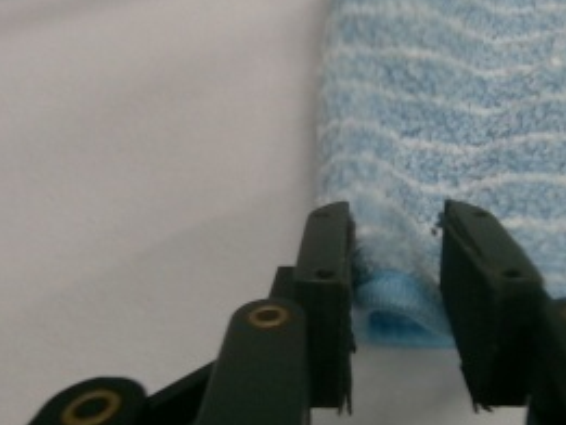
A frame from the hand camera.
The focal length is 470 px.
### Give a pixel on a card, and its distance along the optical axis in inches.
Not in this picture

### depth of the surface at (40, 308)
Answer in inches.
5.1

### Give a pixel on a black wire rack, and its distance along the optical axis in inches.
Not in frame

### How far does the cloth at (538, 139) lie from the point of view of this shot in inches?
5.7

